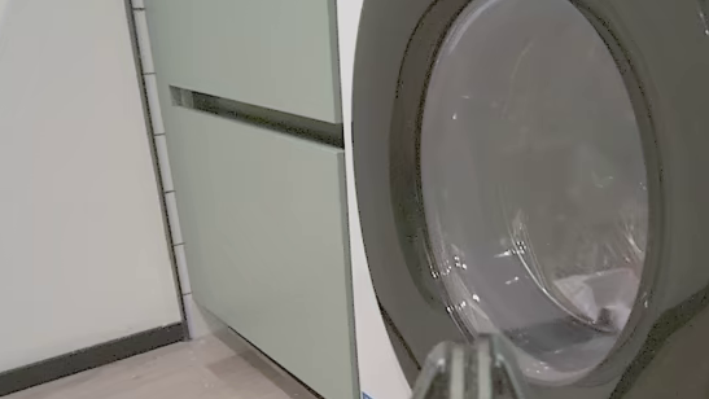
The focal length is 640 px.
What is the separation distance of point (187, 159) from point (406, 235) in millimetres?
645

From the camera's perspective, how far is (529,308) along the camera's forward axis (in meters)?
0.579

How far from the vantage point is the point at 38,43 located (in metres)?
1.125

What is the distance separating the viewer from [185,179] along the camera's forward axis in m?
1.209

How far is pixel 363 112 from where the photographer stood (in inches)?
25.39

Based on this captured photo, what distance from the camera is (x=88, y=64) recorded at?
117.2 cm

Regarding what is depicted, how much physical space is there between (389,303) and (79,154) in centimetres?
75.7

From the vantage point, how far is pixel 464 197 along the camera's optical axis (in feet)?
2.026

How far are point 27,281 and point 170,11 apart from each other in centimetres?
54.4

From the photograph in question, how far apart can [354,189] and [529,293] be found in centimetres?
21.8

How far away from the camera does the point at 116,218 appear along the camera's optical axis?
4.151 feet

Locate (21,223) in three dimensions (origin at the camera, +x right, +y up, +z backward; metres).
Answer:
(-0.560, -0.045, -1.185)

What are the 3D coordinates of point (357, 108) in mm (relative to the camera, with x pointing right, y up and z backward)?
(5, 90, -649)

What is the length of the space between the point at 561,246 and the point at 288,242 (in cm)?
47.0

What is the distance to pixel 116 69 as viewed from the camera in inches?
47.16

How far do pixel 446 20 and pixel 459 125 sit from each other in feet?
0.322

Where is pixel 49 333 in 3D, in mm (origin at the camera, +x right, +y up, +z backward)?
(-554, -251, -1258)

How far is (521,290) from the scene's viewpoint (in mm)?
588
